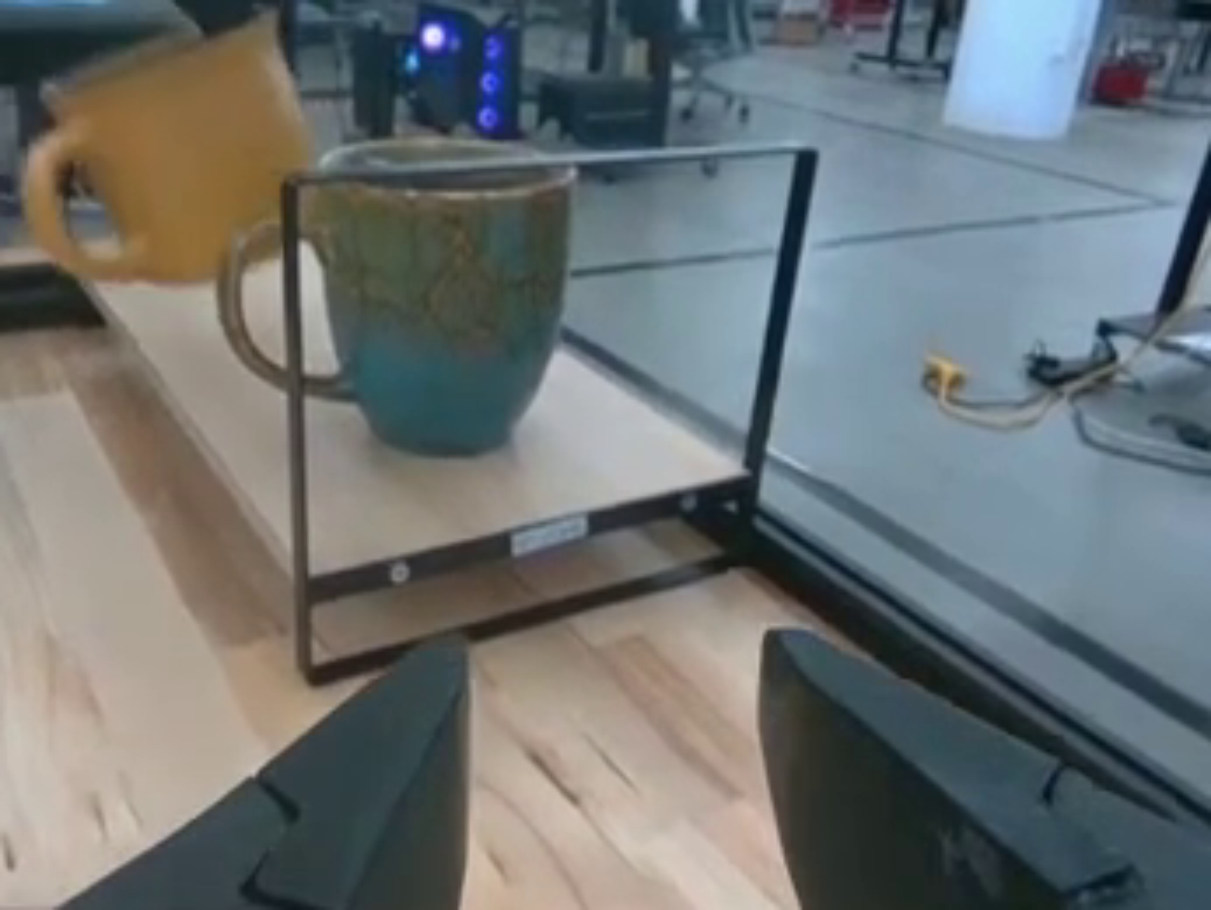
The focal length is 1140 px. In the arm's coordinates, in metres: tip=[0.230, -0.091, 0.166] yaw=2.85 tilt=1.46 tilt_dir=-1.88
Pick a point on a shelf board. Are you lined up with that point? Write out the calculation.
Shelf board: at (600, 453)
Spot straight below the gripper: below the image
Offset right in the image ≈ 0.046 m
Offset up in the image ≈ 0.356 m
Image right, in the arm's axes = (cos(yaw), sin(yaw)) = (cos(2.85), sin(2.85)) = (-0.958, 0.287)
Image up, in the arm's axes = (-sin(yaw), cos(yaw)) = (-0.287, -0.958)
Move = offset right * image right + offset up * image up = 0.046 * (-0.958, 0.287) + 0.356 * (-0.287, -0.958) = (-0.146, -0.328) m
New position = tip + move = (0.230, -0.091) + (-0.146, -0.328) = (0.084, -0.419) m
Length of the move = sqrt((-0.146)^2 + (-0.328)^2) = 0.359 m
Lined up (within 0.02 m)? 0.359 >= 0.02, so no
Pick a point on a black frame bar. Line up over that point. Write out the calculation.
Black frame bar: at (719, 505)
Spot straight below the gripper: below the image
Offset right in the image ≈ 0.098 m
Offset up in the image ≈ 0.347 m
Image right, in the arm's axes = (cos(yaw), sin(yaw)) = (cos(2.85), sin(2.85)) = (-0.958, 0.287)
Image up, in the arm's axes = (-sin(yaw), cos(yaw)) = (-0.287, -0.958)
Move = offset right * image right + offset up * image up = 0.098 * (-0.958, 0.287) + 0.347 * (-0.287, -0.958) = (-0.193, -0.304) m
New position = tip + move = (0.230, -0.091) + (-0.193, -0.304) = (0.037, -0.395) m
Length of the move = sqrt((-0.193)^2 + (-0.304)^2) = 0.360 m
Already lined up (within 0.02 m)? 0.360 >= 0.02, so no
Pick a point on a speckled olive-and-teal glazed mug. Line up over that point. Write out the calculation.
Speckled olive-and-teal glazed mug: at (439, 246)
Spot straight below the gripper: below the image
Offset right in the image ≈ -0.031 m
Offset up in the image ≈ 0.321 m
Image right, in the arm's axes = (cos(yaw), sin(yaw)) = (cos(2.85), sin(2.85)) = (-0.958, 0.287)
Image up, in the arm's axes = (-sin(yaw), cos(yaw)) = (-0.287, -0.958)
Move = offset right * image right + offset up * image up = -0.031 * (-0.958, 0.287) + 0.321 * (-0.287, -0.958) = (-0.062, -0.316) m
New position = tip + move = (0.230, -0.091) + (-0.062, -0.316) = (0.168, -0.407) m
Length of the move = sqrt((-0.062)^2 + (-0.316)^2) = 0.322 m
Already lined up (within 0.02 m)? 0.322 >= 0.02, so no
